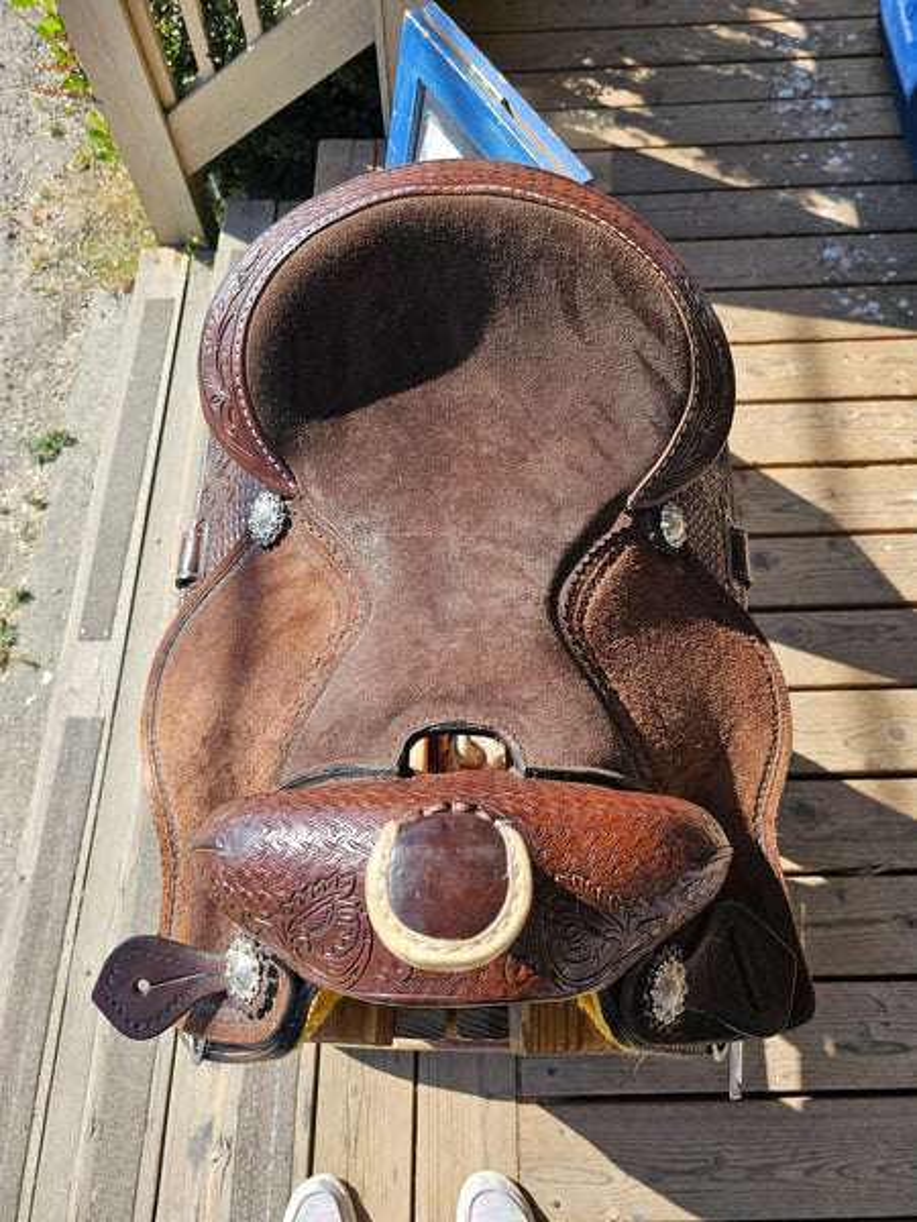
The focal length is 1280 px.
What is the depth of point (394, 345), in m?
0.909
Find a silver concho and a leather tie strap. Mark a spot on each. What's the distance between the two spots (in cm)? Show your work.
Silver concho: at (665, 988), depth: about 80.7 cm
Leather tie strap: at (155, 984), depth: about 79.3 cm
Offset across the image: about 31.7 cm
Depth offset = 80.7 - 79.3 = 1.4 cm
Straight-line distance = sqrt(offset across the image^2 + depth offset^2) = sqrt(31.7^2 + 1.4^2) = 31.7 cm
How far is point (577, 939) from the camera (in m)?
0.693
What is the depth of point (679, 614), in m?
0.935
